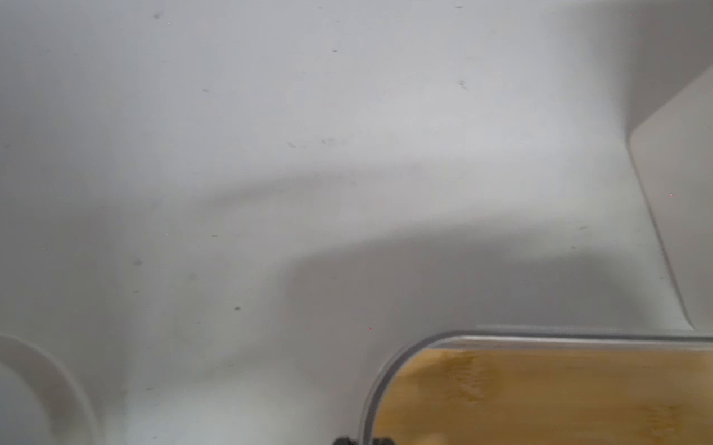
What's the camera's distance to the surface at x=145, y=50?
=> It's 233 mm away.
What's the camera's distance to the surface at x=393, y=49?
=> It's 242 mm away.
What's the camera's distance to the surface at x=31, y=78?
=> It's 224 mm away.
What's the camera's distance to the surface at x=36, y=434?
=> It's 144 mm away.
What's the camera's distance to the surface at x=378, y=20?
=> It's 248 mm away.
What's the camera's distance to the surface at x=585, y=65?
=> It's 246 mm away.
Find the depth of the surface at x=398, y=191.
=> Roughly 214 mm from the viewpoint.
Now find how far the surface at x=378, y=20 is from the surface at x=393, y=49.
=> The distance is about 22 mm.
